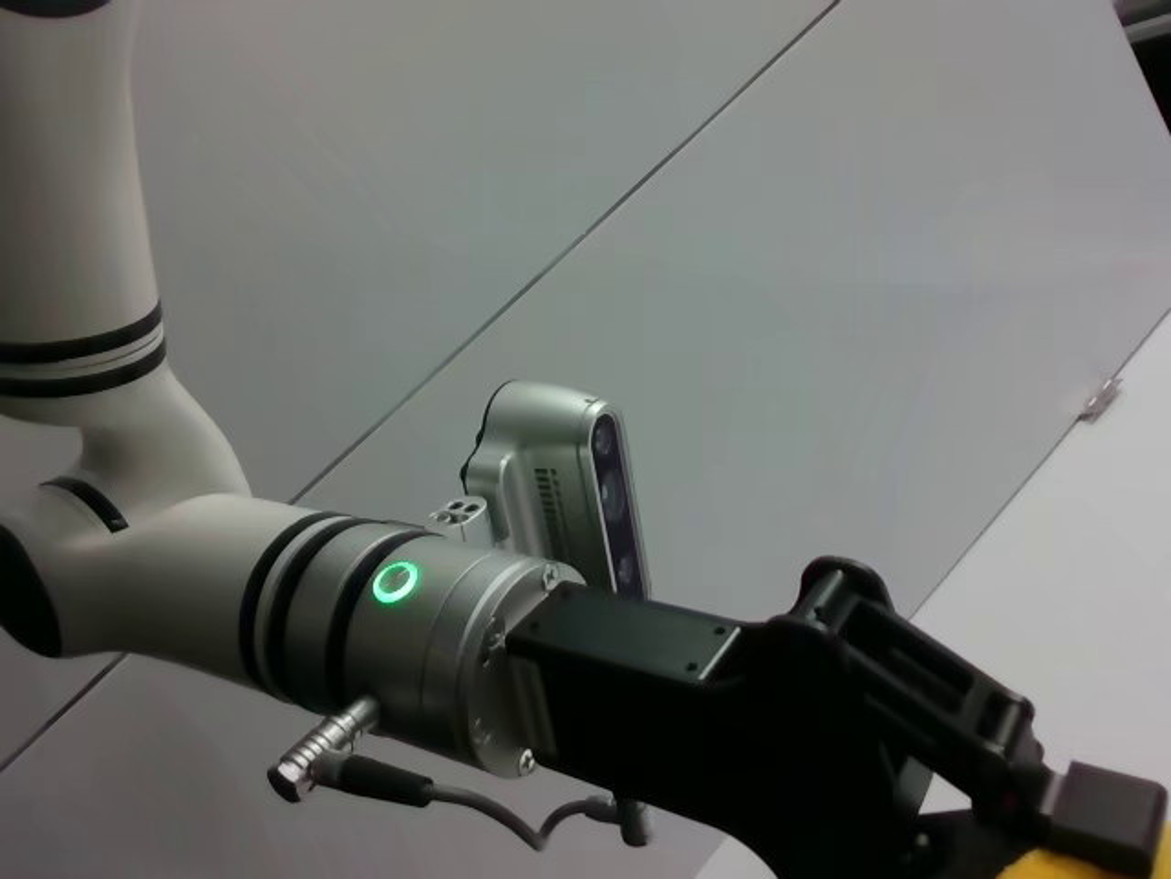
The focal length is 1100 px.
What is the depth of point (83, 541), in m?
0.40
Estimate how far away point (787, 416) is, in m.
0.78
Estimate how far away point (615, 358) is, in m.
0.72
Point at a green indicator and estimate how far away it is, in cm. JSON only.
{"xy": [396, 581], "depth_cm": 33.3}
